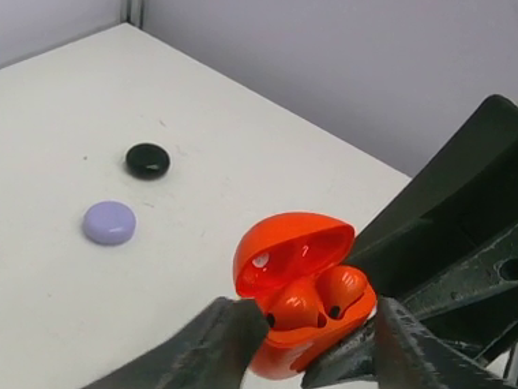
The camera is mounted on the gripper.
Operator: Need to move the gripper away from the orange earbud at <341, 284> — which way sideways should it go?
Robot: Left
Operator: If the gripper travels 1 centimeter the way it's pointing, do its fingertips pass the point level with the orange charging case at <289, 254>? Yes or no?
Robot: No
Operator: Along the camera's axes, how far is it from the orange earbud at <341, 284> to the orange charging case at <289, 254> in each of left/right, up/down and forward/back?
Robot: 1.6 centimeters to the left, 0.9 centimeters up, 0.3 centimeters back
